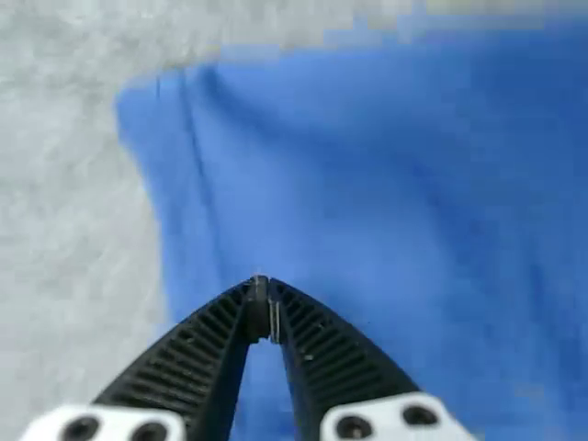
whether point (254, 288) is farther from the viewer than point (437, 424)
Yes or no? Yes
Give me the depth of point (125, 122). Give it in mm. ~156 mm
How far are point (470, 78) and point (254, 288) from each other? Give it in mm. ~103 mm
